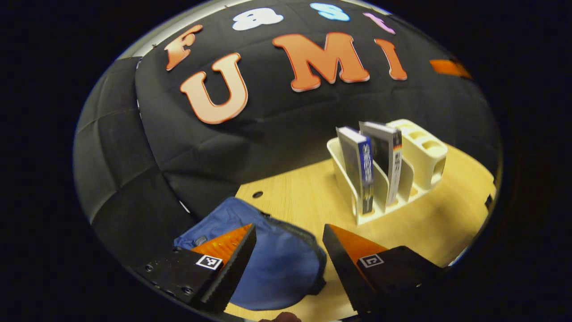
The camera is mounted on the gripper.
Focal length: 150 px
Operator: How much distance lies between the spot at column 314, row 232 and the spot at column 352, row 229, point to point?
[A] 0.110 m [B] 0.050 m
Robot: [A] 0.110 m
Operator: What's the distance from my viewpoint to the spot at column 217, row 210?
[A] 0.405 m [B] 0.287 m
Robot: [A] 0.405 m
Operator: How far does the spot at column 181, row 168 lie from the point of view of this shot?
[A] 0.618 m [B] 0.390 m
Robot: [A] 0.618 m
Operator: Which one is more distant from the lens: the spot at column 203, row 73 or the spot at column 352, row 229?
[A] the spot at column 203, row 73 [B] the spot at column 352, row 229
Robot: [A] the spot at column 203, row 73
Operator: Of the spot at column 223, row 69 and the spot at column 279, row 146, which one is farther from the camera?
[A] the spot at column 279, row 146 [B] the spot at column 223, row 69
Robot: [A] the spot at column 279, row 146
Operator: Quick check: how far is the spot at column 203, row 73 from the spot at column 223, row 69?
[A] 0.062 m [B] 0.100 m
Robot: [B] 0.100 m
